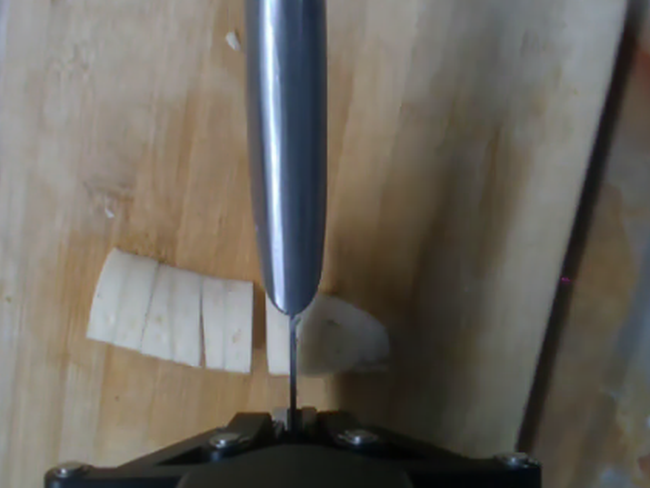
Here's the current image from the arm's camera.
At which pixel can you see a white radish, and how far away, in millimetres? (x=232, y=325), 276 mm
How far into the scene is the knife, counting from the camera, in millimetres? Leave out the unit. 142
